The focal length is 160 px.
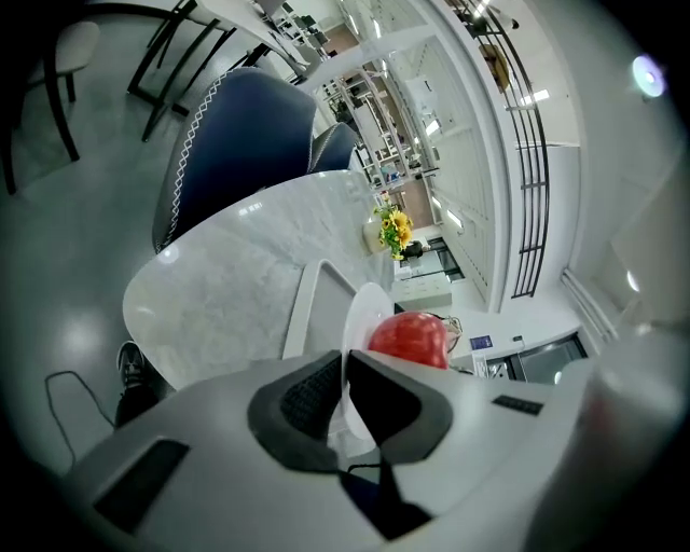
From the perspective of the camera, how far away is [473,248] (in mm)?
3491

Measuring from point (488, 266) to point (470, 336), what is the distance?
1491 millimetres

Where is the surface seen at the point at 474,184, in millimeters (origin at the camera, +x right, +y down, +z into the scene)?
(2563, -1727, 2495)

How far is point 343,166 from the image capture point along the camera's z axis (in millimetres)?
709

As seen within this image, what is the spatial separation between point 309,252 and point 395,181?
2.61m

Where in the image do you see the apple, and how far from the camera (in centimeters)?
(410, 337), 12.4 centimeters

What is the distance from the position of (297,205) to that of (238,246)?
0.498 ft

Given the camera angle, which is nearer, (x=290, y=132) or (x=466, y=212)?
(x=290, y=132)

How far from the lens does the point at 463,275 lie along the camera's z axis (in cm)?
411.6

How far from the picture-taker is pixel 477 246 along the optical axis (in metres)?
3.28

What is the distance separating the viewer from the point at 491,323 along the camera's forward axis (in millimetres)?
2714

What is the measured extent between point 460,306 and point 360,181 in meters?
4.01

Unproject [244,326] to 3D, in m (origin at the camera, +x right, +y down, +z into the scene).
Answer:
(-0.109, 0.059, 0.154)

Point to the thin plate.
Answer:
[363,312]

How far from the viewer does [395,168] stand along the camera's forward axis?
2.43m

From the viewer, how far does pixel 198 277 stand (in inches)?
4.86

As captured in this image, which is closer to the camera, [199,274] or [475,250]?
[199,274]

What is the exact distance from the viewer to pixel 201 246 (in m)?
0.13

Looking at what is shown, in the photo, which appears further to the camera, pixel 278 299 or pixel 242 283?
pixel 278 299
